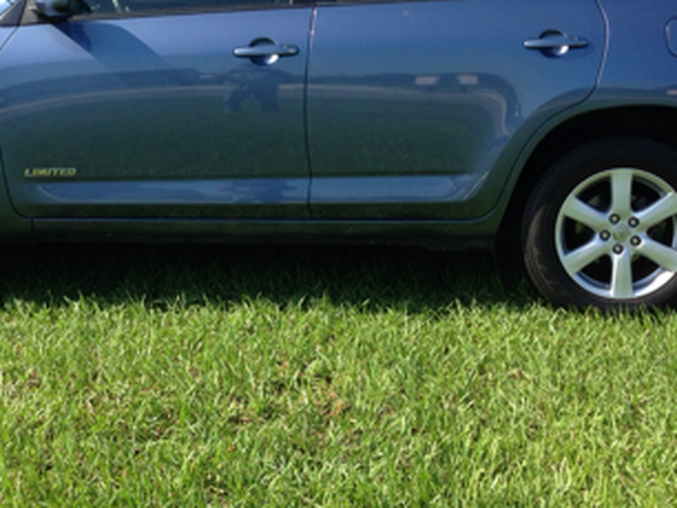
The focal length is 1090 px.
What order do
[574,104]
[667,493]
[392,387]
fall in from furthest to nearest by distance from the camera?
[574,104], [392,387], [667,493]

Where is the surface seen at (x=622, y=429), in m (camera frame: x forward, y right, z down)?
(3.52, 0.87, 0.53)

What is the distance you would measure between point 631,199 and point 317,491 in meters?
2.13

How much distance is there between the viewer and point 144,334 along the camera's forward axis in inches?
160

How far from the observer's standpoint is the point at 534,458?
325cm

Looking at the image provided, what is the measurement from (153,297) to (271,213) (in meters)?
0.65

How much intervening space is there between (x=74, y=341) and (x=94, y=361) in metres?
0.20

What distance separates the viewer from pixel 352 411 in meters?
3.54

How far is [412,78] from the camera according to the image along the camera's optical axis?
4291 millimetres

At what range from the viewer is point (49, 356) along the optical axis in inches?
151

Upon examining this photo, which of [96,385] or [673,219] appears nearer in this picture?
[96,385]

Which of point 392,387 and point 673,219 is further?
point 673,219

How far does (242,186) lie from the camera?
4360 mm

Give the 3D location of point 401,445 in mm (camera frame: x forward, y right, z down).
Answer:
(3302, 180, 557)

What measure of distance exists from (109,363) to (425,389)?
1.08m

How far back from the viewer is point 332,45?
4275 mm

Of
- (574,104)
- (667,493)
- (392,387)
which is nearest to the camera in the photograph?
(667,493)

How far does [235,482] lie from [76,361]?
3.39ft

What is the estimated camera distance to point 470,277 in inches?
203

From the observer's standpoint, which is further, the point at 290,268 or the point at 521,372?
the point at 290,268

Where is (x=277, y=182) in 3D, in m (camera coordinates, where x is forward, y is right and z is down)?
(4.36, -0.24, -0.29)

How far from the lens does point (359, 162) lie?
4363mm

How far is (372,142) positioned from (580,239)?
97 centimetres
